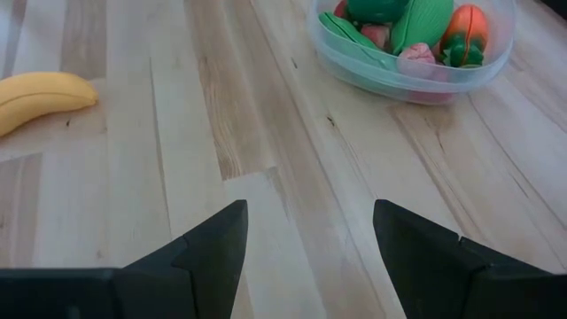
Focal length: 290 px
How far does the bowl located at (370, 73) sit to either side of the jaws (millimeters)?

It's 61 mm right.

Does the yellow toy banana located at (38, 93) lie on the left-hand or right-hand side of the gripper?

Should be left.

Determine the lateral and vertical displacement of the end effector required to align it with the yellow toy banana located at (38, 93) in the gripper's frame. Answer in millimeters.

Move 213 mm left and 26 mm up.

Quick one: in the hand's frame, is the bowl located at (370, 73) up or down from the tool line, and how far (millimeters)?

The gripper should go 40 mm up.

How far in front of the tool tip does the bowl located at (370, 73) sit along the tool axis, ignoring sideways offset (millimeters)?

155 mm.

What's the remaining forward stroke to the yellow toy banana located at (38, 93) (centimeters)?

About 14.3 cm.

